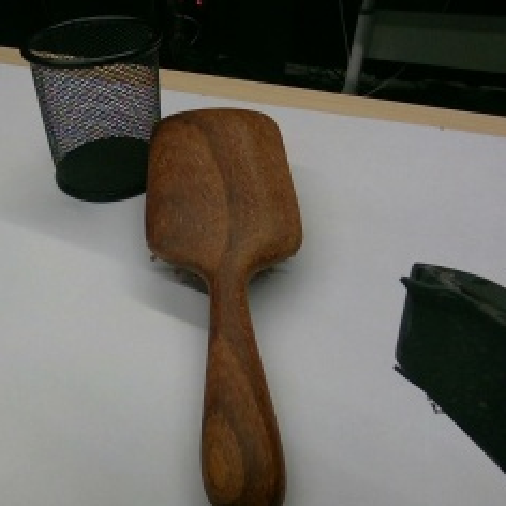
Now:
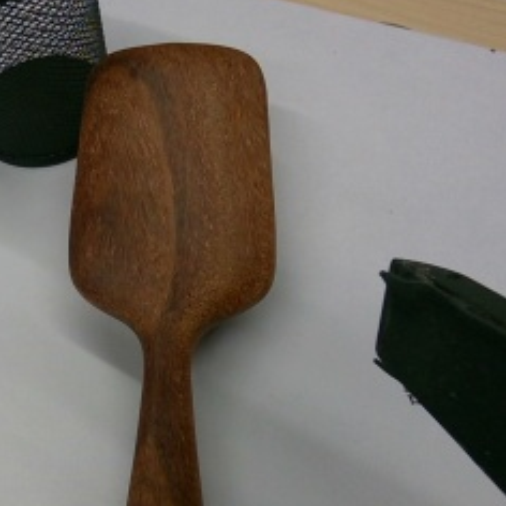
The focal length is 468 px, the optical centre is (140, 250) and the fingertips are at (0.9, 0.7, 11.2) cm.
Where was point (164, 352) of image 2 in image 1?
[226, 279]
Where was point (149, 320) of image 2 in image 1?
[212, 259]
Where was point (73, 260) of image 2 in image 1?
[149, 230]
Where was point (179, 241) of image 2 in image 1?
[230, 209]
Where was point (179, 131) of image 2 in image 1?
[223, 150]
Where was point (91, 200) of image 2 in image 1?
[161, 193]
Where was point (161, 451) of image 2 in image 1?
[230, 343]
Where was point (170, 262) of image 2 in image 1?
[225, 222]
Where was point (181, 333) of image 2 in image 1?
[238, 266]
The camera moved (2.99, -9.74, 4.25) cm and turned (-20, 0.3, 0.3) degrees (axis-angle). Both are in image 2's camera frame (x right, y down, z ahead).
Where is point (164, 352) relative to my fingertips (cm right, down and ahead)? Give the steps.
Same point in image 1: (226, 279)
Lens distortion: small
Without the rotation = (226, 279) rotated by (20, -0.3, -0.3) degrees = (227, 111)
Shift in y = 111 − 352 = -241 px
Pixels from centre = 111 − 250 = -139 px
Depth = (focal length × move down − pixels from centre × move ahead) ÷ shift = (468 × (-9.74) − (-139) × 4.25) ÷ (-241) = (-4558.32 − (-590.75)) ÷ (-241) = -3967.57 ÷ (-241) = 16.5 cm
Right of the camera = (x − centre x) × depth ÷ focal length = (164 − 140) × 16.5 ÷ 468 = 0.8 cm
Down from the camera = (y − centre y) × depth ÷ focal length = (352 − 250) × 16.5 ÷ 468 = 3.6 cm
From the fingertips = (right, down, depth) − fingertips = (0.8, 3.6, 16.5) − (0.9, 0.7, 11.2) = (-0.1, 2.9, 5.3) cm
Between the fingers? no
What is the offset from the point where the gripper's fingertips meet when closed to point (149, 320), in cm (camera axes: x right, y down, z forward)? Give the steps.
Same point in image 1: (212, 259)
Lens distortion: small
Without the rotation = (212, 259) rotated by (20, -0.3, -0.3) degrees = (213, 89)
Shift in y = 89 − 320 = -231 px
Pixels from centre = 89 − 250 = -161 px
Depth = (focal length × move down − pixels from centre × move ahead) ÷ shift = (468 × (-9.74) − (-161) × 4.25) ÷ (-231) = (-4558.32 − (-684.25)) ÷ (-231) = -3874.07 ÷ (-231) = 16.8 cm
Right of the camera = (x − centre x) × depth ÷ focal length = (149 − 140) × 16.8 ÷ 468 = 0.3 cm
Down from the camera = (y − centre y) × depth ÷ focal length = (320 − 250) × 16.8 ÷ 468 = 2.5 cm
From the fingertips = (right, down, depth) − fingertips = (0.3, 2.5, 16.8) − (0.9, 0.7, 11.2) = (-0.6, 1.8, 5.6) cm
Between the fingers? no
